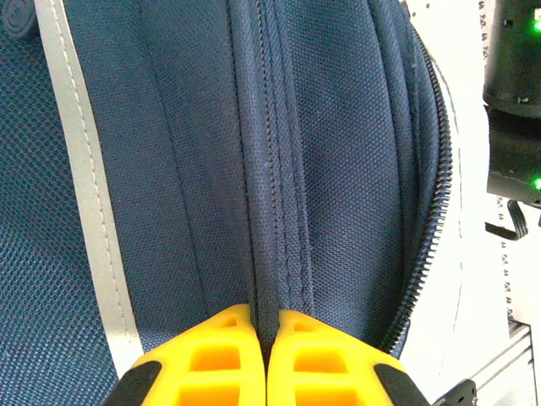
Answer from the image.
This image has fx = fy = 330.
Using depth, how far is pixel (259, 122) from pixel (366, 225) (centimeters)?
Around 5.3 cm.
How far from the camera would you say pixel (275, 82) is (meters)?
Around 0.085 m.
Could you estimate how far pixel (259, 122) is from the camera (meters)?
Around 0.079 m.
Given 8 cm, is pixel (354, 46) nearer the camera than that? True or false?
False.
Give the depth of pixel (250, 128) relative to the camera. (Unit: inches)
Around 3.1 in.
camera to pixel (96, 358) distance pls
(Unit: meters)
Around 0.111 m.
